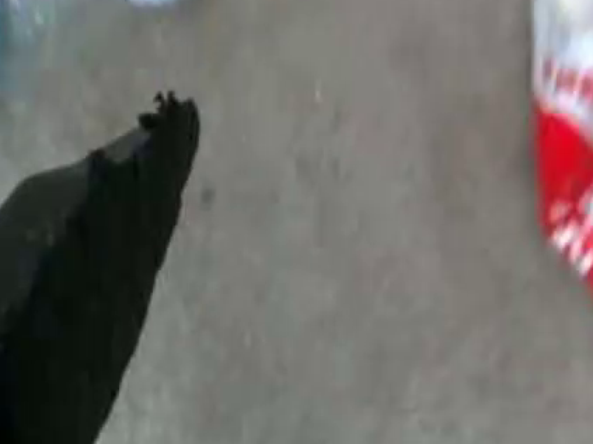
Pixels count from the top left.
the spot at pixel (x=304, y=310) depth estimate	26.0 cm
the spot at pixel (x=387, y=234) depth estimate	24.5 cm
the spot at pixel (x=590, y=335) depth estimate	22.3 cm
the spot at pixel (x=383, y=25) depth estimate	23.6 cm
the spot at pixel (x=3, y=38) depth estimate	25.2 cm
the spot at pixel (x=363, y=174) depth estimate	24.5 cm
